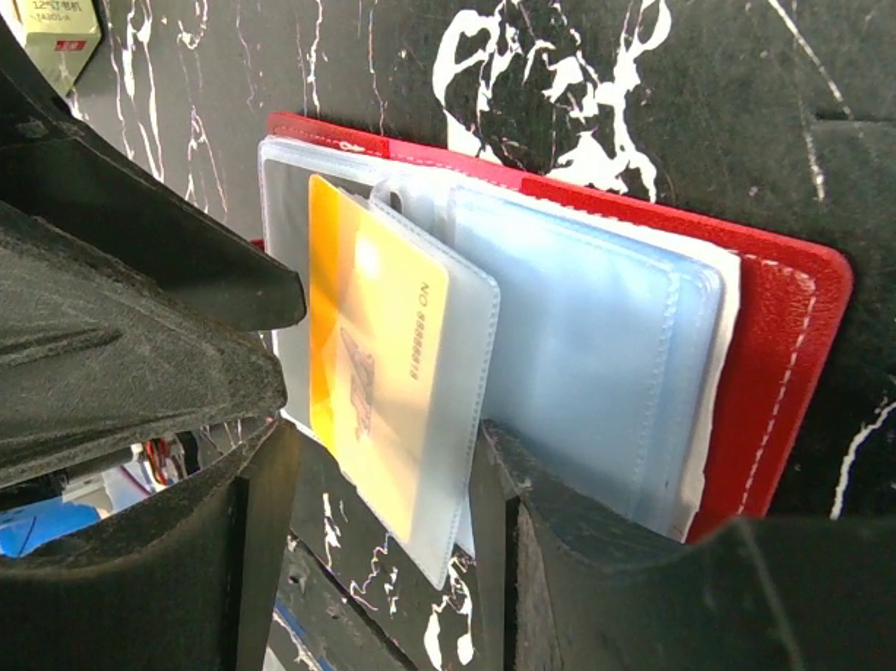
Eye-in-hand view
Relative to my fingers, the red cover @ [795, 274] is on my right.
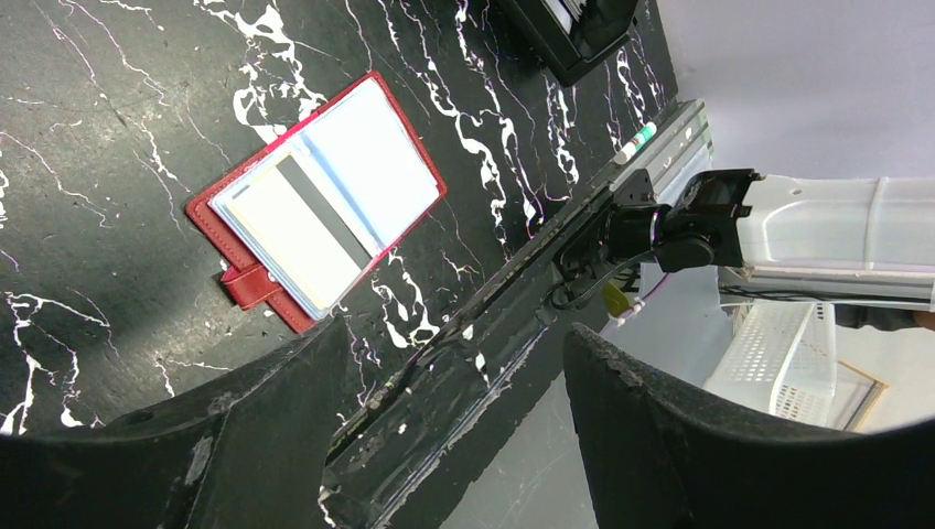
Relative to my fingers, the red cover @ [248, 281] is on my left.
